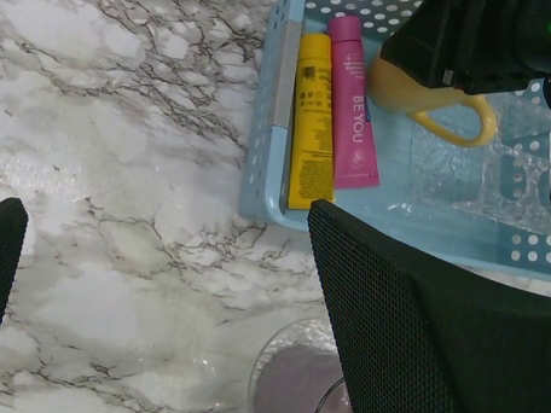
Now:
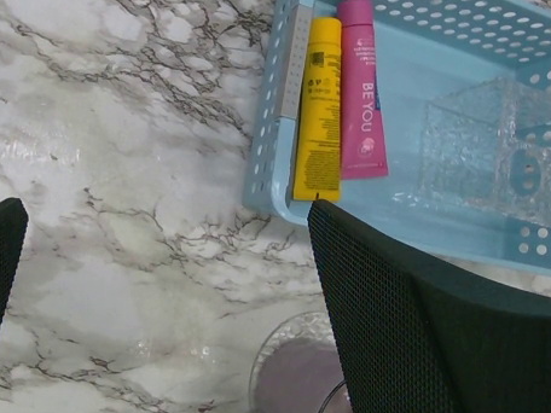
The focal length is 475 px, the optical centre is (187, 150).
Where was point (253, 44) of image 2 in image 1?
[247, 59]
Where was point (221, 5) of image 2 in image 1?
[216, 23]
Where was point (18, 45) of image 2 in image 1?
[23, 61]
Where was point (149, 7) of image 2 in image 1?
[147, 26]
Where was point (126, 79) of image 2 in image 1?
[125, 93]
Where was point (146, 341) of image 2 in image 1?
[146, 347]
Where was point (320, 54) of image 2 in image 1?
[312, 69]
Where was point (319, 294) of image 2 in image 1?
[316, 300]
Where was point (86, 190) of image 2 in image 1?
[87, 199]
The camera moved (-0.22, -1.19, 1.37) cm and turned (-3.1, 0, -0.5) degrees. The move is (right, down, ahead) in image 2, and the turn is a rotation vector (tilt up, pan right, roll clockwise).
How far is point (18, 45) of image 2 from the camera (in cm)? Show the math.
Match in image 1: (23, 61)
Lens distortion: small
Corrected for the turn = (23, 61) rotated by (3.1, 0, 0.5) degrees = (22, 33)
Parallax in y = 33 - 45 = -12 px
Pixels from centre = 33 - 150 = -117 px
Depth = (focal length * move down - pixels from centre * move ahead) / parallax = (475 * (-1.19) - (-117) * 1.37) / (-12) = (-565.25 - (-160.29)) / (-12) = -404.96 / (-12) = 33.7 cm
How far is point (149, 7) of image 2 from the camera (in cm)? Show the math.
Match in image 1: (147, 26)
Lens distortion: small
Corrected for the turn = (147, 26) rotated by (3.1, 0, 0.5) degrees = (148, -2)
Parallax in y = -2 - 7 = -9 px, too small to triangulate
Estimated depth ~ 37.6 cm
